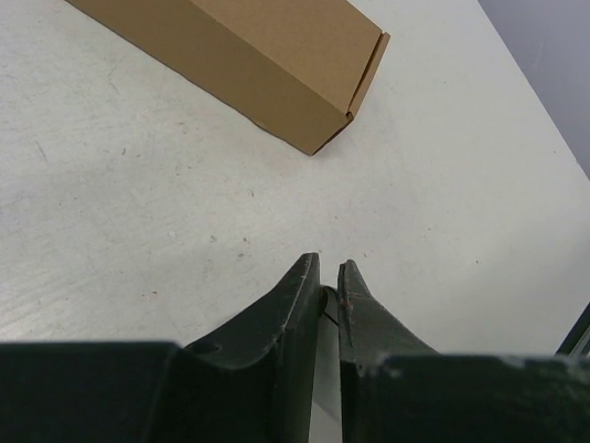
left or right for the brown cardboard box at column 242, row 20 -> For the brown cardboard box, it's left.
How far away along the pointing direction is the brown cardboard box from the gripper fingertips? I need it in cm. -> Estimated 14.6 cm.
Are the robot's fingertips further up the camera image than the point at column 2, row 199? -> No.
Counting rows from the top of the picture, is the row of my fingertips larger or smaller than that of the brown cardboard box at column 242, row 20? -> The row number is larger for the fingertips.
